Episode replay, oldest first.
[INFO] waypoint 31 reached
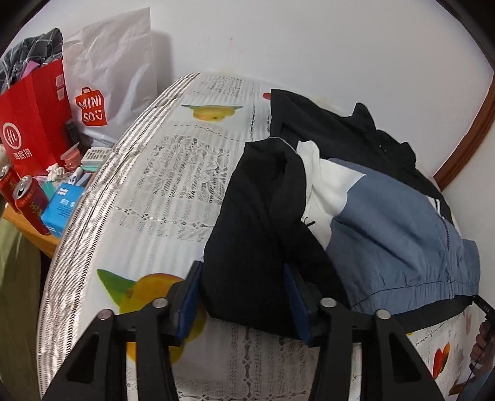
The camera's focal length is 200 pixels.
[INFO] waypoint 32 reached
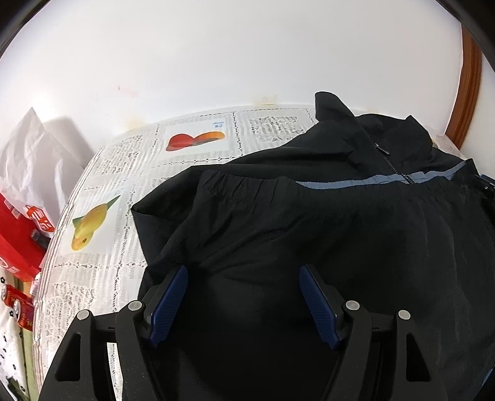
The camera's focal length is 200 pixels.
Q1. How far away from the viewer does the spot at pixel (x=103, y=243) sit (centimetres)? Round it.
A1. about 15cm

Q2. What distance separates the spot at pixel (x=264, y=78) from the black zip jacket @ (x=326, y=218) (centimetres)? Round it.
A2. about 27cm

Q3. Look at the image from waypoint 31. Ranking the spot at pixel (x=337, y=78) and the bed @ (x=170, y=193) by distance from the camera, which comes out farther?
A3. the spot at pixel (x=337, y=78)

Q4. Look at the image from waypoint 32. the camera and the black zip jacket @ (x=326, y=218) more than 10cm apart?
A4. yes

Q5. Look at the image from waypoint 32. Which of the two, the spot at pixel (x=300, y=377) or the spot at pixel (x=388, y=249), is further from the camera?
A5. the spot at pixel (x=388, y=249)

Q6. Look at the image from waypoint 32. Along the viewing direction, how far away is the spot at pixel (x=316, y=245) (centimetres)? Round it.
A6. about 13cm

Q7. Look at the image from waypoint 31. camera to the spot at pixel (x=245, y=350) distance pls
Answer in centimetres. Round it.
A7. about 9cm

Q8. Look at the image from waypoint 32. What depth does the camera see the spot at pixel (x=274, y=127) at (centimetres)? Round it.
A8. about 27cm

